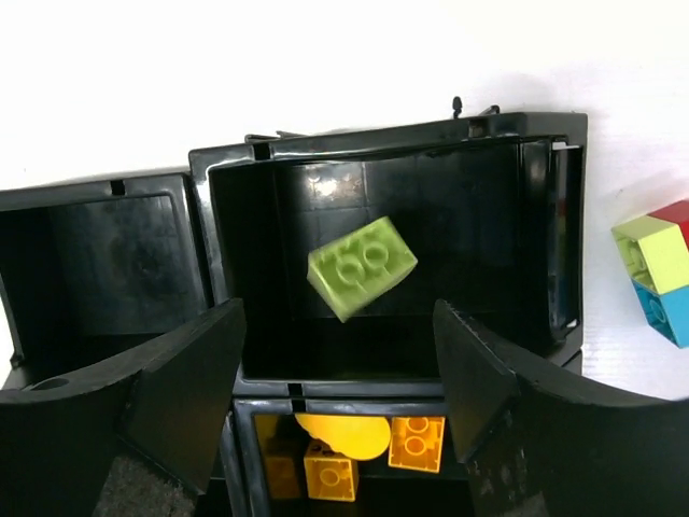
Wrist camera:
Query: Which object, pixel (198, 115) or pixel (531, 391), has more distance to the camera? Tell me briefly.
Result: I'd go with pixel (198, 115).
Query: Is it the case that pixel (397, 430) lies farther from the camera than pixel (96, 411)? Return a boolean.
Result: True
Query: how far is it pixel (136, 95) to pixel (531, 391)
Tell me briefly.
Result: Around 28.2cm, point to point.
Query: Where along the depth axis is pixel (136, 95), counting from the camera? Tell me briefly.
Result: Depth: 26.3cm.
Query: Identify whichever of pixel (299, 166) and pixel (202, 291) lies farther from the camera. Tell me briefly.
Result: Pixel (299, 166), it's more distant.
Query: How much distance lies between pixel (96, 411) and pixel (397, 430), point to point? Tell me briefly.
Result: Roughly 22.1cm.
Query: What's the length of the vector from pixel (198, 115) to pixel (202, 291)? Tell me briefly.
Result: Roughly 12.2cm.
